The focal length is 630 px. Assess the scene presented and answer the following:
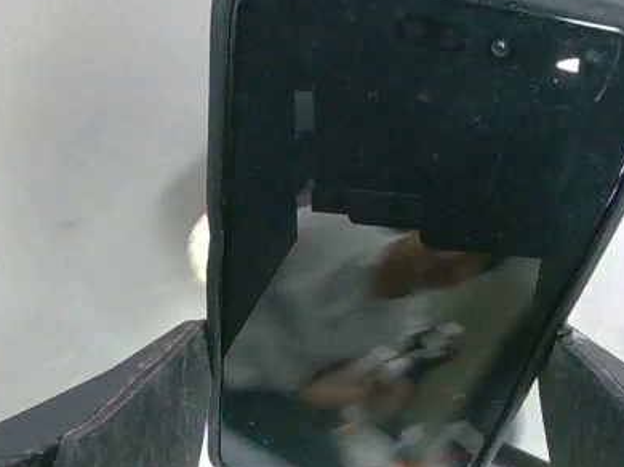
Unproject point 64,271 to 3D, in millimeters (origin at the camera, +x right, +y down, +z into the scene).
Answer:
(-131, 20, 345)

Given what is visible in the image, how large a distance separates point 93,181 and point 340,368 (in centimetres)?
24.9

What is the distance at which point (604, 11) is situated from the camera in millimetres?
87

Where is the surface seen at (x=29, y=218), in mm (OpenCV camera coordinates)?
(-146, -8, 339)

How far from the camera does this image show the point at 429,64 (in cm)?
9.4

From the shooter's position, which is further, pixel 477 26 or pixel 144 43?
pixel 144 43

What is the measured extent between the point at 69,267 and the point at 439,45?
298 mm

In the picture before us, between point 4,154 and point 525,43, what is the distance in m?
0.308

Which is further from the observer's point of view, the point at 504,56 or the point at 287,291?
the point at 287,291

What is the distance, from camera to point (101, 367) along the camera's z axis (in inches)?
13.88

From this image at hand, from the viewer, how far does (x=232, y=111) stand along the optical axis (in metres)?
0.104

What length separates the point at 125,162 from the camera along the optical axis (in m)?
0.355

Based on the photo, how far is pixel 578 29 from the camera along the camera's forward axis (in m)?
0.088

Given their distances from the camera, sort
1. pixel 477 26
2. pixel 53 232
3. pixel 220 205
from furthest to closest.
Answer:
pixel 53 232 → pixel 220 205 → pixel 477 26

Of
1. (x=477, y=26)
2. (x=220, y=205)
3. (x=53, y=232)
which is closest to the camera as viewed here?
(x=477, y=26)

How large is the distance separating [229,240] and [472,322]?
53mm

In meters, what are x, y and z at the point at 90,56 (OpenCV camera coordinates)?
(-0.117, -0.094, 0.348)

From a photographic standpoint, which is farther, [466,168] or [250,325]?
[250,325]

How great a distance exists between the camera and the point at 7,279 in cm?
33.6

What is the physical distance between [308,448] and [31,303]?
0.231 meters

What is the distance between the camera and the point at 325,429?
15.5 cm

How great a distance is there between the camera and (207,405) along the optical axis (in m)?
0.139

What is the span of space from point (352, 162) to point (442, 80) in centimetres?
2.1
